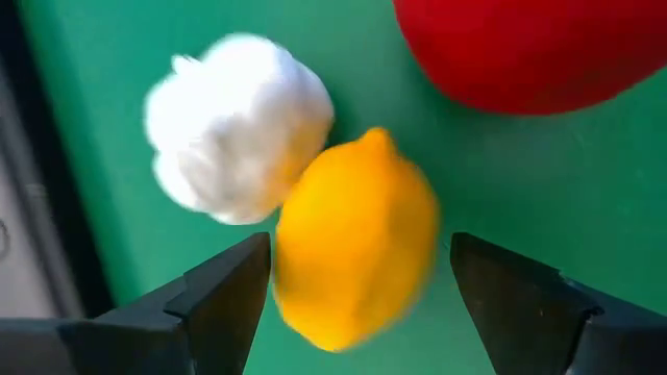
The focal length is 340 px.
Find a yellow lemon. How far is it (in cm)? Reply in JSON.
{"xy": [357, 229], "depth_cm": 8.8}
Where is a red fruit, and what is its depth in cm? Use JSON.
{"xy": [519, 56], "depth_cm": 6.8}
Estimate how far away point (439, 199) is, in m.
0.13
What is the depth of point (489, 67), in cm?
7.4
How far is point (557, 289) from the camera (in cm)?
6.7
